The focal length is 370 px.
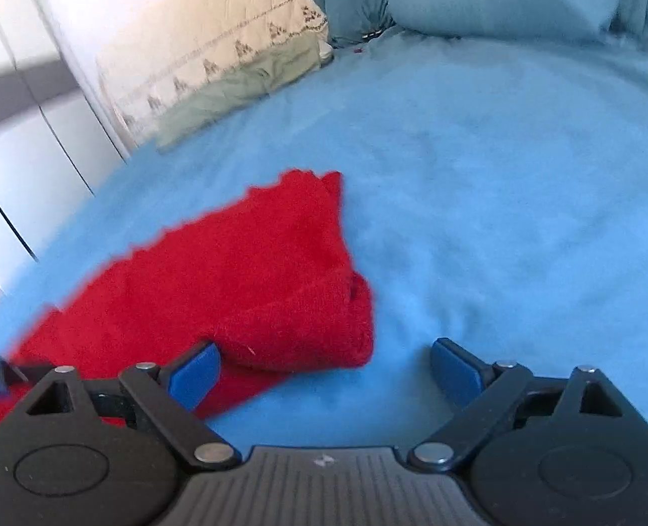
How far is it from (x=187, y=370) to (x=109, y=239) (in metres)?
0.521

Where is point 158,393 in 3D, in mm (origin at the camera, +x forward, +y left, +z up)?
(77, 39, -30)

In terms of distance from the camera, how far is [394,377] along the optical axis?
13.3 cm

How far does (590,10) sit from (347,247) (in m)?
0.350

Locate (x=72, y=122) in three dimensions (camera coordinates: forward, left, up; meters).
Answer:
(1.365, 1.183, 0.662)

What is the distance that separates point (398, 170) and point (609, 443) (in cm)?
22.8

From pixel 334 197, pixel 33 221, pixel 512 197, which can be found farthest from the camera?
pixel 33 221

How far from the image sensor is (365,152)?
0.306m

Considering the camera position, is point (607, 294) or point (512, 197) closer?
point (607, 294)

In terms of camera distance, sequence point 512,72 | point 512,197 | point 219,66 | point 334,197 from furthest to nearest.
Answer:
1. point 219,66
2. point 512,72
3. point 334,197
4. point 512,197

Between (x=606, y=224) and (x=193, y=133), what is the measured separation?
3.683ft

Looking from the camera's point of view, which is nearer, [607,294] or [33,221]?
[607,294]

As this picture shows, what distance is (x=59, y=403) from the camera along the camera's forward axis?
71 millimetres

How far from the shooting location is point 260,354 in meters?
0.139

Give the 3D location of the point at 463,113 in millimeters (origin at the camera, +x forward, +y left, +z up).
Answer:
(280, -118, 127)

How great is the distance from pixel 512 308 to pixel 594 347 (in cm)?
3.7

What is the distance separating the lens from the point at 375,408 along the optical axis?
0.126m

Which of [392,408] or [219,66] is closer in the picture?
[392,408]

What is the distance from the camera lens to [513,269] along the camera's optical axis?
13.9 centimetres

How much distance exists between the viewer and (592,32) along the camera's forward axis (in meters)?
0.241

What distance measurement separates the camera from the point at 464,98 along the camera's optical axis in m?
0.303

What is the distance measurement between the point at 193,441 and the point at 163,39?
65.49 inches

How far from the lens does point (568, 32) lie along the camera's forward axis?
272 mm
